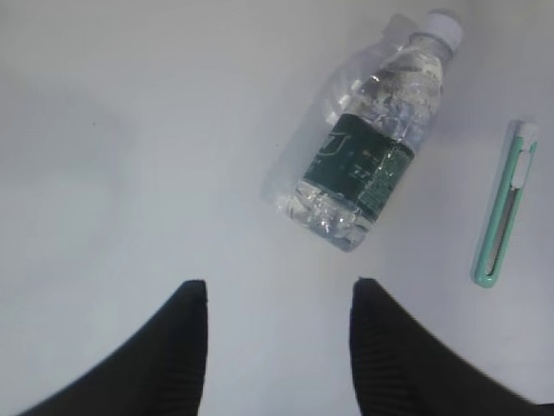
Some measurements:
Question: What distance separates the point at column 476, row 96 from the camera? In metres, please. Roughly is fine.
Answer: 0.37

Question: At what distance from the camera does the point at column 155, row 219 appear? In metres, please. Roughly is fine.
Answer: 0.37

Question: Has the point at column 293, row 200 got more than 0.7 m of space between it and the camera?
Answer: no

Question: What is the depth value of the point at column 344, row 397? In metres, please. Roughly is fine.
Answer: 0.37

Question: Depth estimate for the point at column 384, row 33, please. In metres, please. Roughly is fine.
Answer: 0.37

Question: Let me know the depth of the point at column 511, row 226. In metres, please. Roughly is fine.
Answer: 0.36

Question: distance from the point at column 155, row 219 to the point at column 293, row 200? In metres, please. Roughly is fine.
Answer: 0.11

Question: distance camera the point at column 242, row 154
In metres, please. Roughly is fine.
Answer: 0.37

